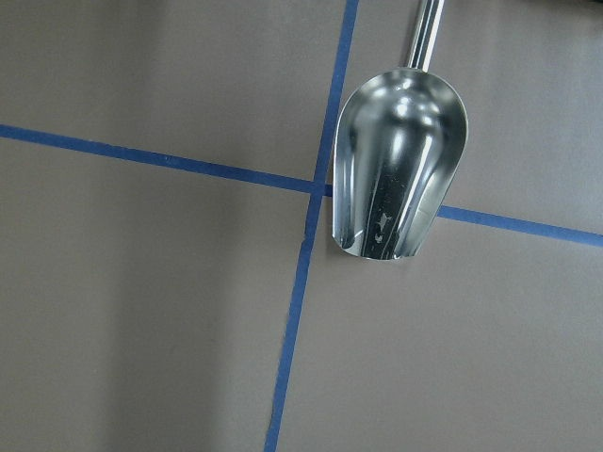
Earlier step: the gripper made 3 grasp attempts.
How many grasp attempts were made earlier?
3 attempts
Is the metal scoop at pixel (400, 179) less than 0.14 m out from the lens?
No
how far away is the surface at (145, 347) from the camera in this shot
Roughly 0.354 m
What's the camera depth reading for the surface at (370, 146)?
Roughly 0.330 m
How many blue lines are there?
There are two blue lines, which cross each other.
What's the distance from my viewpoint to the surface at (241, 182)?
Roughly 0.356 m
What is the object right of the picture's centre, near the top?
A shiny metal scoop
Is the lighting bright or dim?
The lighting is rather dim, with soft shadows on the surface.
